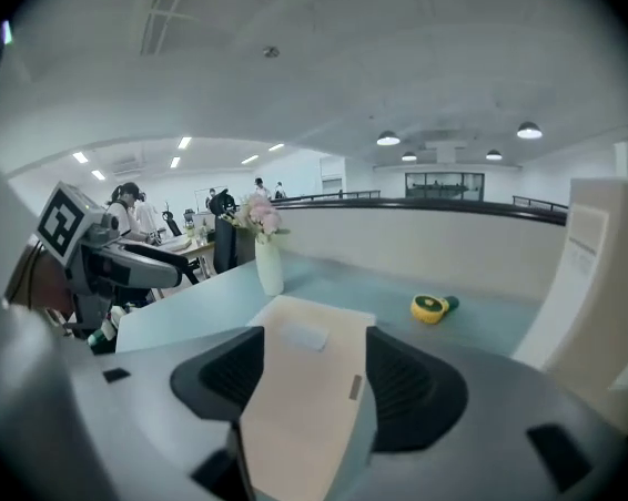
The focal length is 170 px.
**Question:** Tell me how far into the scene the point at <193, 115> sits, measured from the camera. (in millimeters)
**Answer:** 1665 mm

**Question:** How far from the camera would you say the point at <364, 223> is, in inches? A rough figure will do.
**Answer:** 23 in

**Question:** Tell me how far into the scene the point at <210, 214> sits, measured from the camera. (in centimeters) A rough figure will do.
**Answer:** 137 cm

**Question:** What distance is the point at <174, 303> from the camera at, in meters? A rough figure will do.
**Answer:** 0.49 m

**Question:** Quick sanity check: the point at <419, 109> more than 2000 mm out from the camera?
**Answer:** yes

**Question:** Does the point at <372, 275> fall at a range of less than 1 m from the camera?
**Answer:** yes

